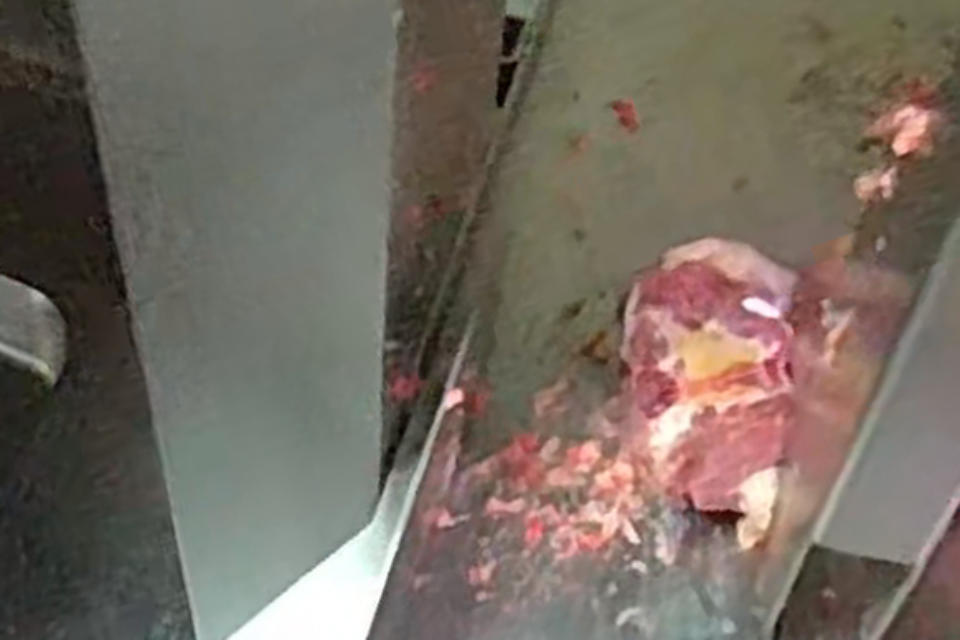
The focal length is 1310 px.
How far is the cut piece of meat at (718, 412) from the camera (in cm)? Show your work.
Endpoints: (753, 247), (741, 548)
Actual size ~ 8.1 cm
Size in pixels = sqrt((753 - 741)**2 + (548 - 247)**2) = 301 px
Depth = focal length * actual size / size in pixels = 1310 * 8.1 / 301 = 35.3 cm
